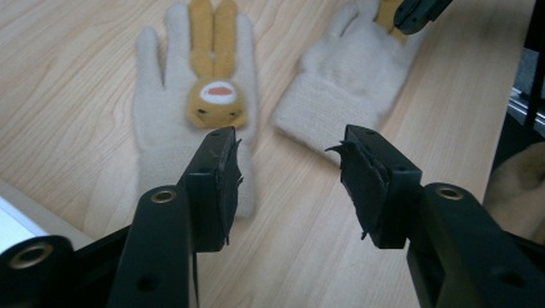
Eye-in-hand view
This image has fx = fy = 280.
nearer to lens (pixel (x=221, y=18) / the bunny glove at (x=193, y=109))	The bunny glove at (x=193, y=109).
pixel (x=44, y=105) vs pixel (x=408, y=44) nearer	Pixel (x=44, y=105).
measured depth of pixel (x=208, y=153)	0.090 m.
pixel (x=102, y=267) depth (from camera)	0.067 m.
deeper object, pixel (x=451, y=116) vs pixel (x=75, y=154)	Pixel (x=451, y=116).
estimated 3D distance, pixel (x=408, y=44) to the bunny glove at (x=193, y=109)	0.201 m.
